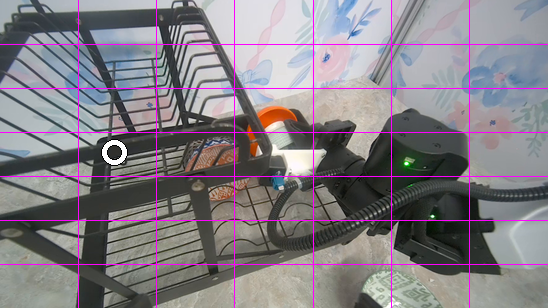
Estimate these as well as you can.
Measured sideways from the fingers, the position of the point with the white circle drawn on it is 2.5 in to the left.
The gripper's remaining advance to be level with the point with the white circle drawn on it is 1.3 in.
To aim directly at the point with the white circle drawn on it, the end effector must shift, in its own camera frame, up.
